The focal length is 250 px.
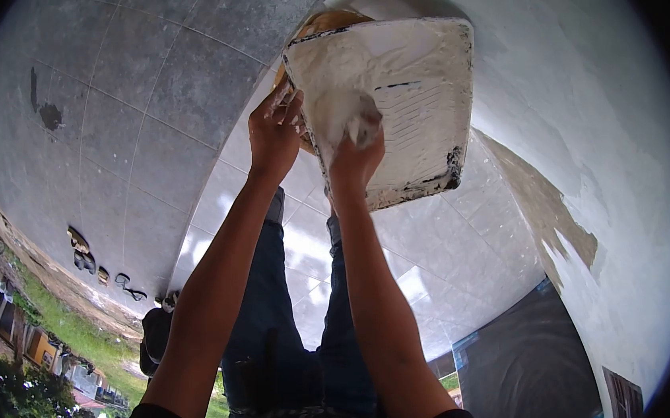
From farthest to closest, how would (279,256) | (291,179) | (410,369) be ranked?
(291,179) > (279,256) > (410,369)

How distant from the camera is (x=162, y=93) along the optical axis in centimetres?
70.2

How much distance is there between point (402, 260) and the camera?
4.347 feet

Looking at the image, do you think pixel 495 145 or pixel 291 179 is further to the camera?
pixel 291 179

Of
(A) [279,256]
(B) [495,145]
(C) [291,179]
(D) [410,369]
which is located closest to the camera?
(D) [410,369]

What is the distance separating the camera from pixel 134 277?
1282mm

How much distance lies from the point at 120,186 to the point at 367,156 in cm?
128.5

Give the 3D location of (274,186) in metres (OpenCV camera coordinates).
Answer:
(-0.075, -0.028, 0.294)

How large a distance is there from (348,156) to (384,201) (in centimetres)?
21.7

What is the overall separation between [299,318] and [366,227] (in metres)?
1.519

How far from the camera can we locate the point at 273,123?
10.82 inches

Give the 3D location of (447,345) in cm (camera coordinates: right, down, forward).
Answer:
(142.2, 167.1, 244.7)

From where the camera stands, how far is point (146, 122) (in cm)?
75.5

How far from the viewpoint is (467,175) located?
3.372 feet

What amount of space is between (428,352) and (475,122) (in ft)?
8.626

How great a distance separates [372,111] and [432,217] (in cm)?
95.5

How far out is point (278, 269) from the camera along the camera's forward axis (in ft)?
1.784

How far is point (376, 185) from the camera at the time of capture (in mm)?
481

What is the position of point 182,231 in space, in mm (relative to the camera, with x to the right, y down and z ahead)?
(-807, 115, 1107)

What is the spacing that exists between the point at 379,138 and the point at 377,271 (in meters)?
0.182

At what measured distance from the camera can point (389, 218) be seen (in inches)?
44.79
